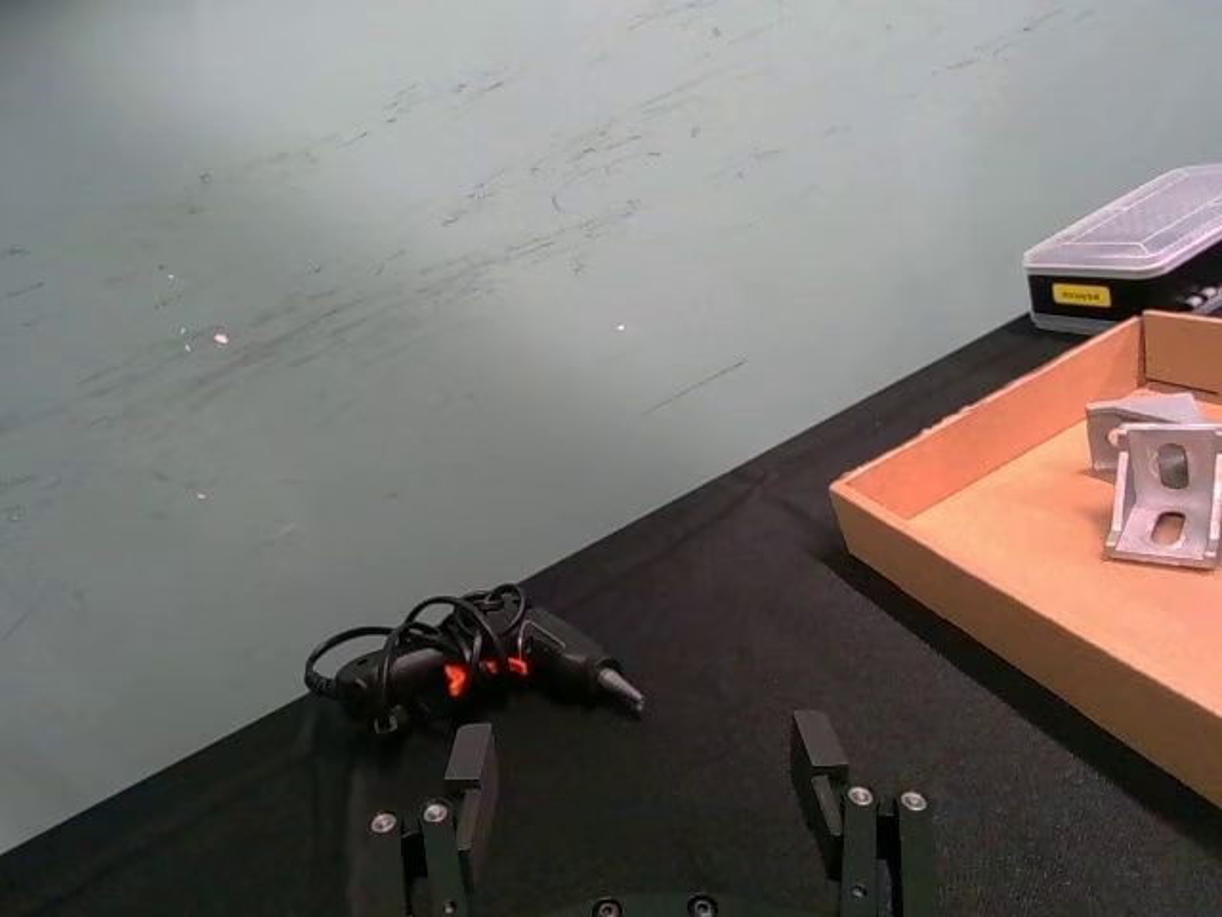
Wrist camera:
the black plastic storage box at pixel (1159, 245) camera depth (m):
0.426
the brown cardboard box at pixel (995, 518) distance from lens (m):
0.345
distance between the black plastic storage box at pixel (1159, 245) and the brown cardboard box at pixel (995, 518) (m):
0.217
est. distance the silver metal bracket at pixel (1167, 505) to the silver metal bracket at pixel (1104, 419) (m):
0.050
